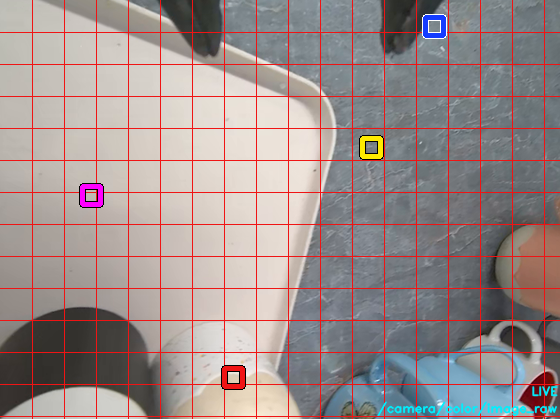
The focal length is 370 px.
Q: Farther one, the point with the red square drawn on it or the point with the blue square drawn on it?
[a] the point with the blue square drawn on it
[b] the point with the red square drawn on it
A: [a]
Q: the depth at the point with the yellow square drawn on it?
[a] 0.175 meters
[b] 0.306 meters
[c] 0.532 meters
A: [b]
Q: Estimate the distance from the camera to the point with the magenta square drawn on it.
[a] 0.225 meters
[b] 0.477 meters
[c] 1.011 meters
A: [a]
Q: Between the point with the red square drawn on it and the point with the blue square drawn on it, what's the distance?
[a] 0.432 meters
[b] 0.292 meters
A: [b]
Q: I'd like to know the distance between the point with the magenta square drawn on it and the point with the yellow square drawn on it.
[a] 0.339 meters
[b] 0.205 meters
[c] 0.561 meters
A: [b]
